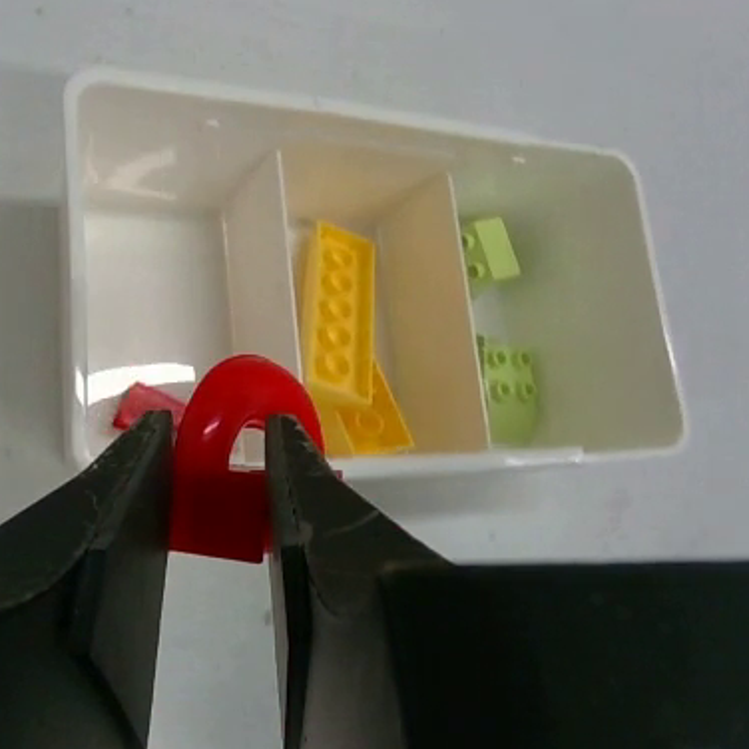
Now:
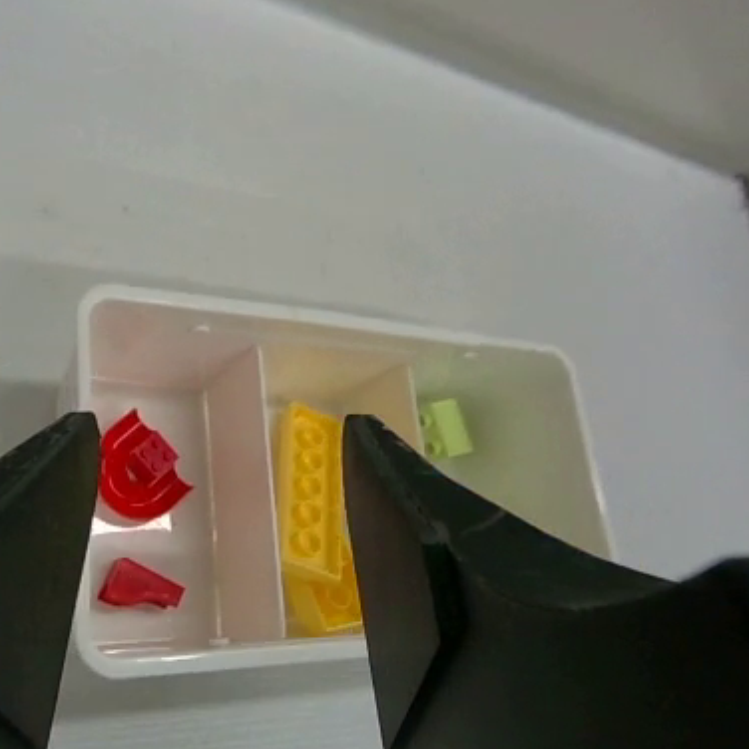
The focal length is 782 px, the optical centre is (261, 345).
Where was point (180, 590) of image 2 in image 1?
hidden
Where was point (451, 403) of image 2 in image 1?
[496, 221]
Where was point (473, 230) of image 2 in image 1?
[525, 38]
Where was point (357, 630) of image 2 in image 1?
[390, 460]
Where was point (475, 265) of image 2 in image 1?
[527, 78]
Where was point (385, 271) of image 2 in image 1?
[424, 84]
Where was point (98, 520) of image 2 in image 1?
[109, 348]
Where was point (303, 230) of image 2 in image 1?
[331, 36]
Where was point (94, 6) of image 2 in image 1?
out of view
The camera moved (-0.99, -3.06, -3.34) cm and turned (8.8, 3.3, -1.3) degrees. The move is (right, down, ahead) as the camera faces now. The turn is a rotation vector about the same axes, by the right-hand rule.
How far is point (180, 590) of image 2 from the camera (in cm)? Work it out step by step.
Match in image 1: hidden, so can't triangulate
Estimated depth ≈ 35.8 cm
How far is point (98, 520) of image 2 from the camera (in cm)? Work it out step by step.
Match in image 1: (109, 348)
Lens distortion: small
With the camera's turn undone = (109, 348) rotated by (-8.8, -3.3, 1.3) degrees = (58, 466)
Disparity in y = 466 − 520 = -54 px
Pixels from centre = 466 − 345 = 121 px
Depth = (focal length × move down − pixels from centre × move ahead) / disparity = (782 × (-3.06) − 121 × (-3.34)) / (-54) = (-2392.92 − (-404.14)) / (-54) = -1988.78 / (-54) = 36.8 cm
